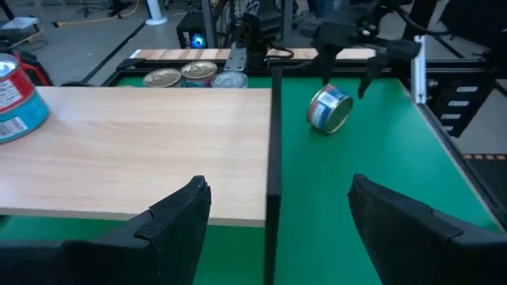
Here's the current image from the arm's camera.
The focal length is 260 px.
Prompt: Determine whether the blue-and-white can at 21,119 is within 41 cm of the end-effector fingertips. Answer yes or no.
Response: yes

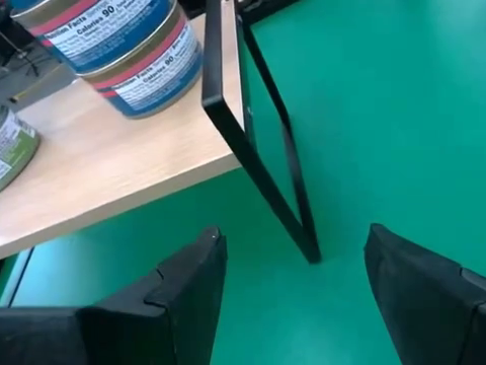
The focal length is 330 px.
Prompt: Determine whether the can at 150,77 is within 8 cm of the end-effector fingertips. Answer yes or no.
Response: no

